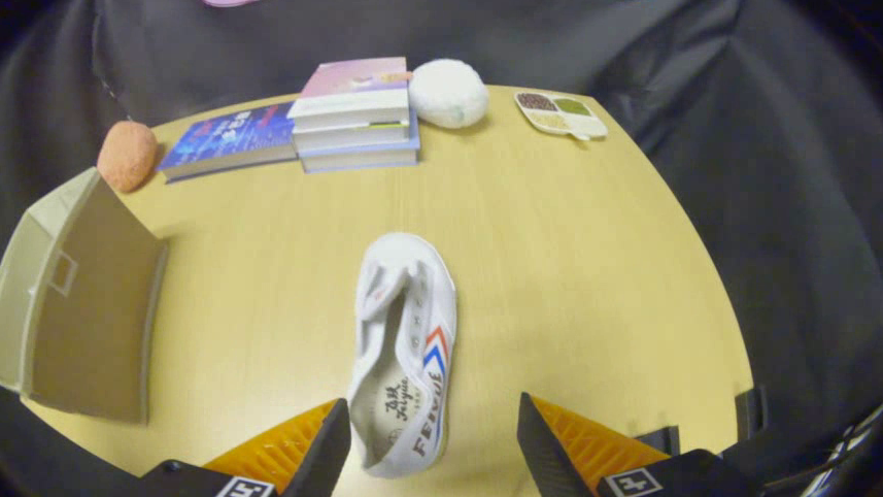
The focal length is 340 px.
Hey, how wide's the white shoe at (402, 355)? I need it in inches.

2.9 inches.

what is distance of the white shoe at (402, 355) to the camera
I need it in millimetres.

237 millimetres.

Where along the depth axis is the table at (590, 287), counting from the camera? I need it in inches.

13.5 inches.

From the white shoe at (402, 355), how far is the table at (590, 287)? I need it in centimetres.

22.7 centimetres.

